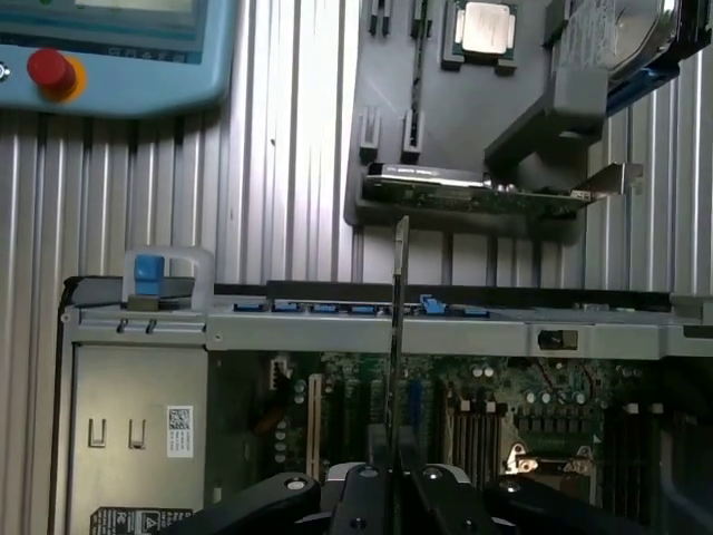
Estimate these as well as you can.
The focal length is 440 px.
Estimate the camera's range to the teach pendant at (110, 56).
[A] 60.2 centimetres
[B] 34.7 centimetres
B
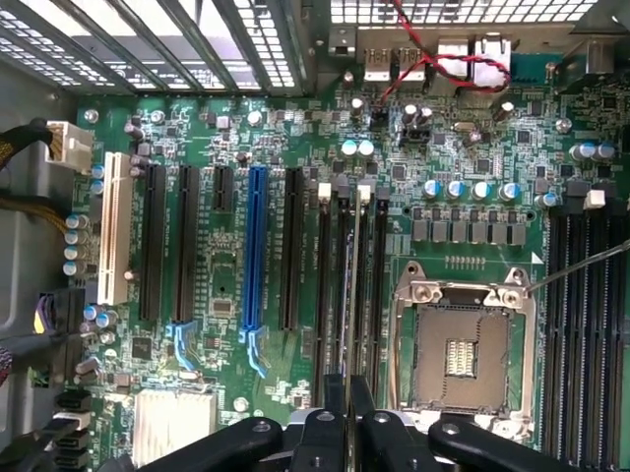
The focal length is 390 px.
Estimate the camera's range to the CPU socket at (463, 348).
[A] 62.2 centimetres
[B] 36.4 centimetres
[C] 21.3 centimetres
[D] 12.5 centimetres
C
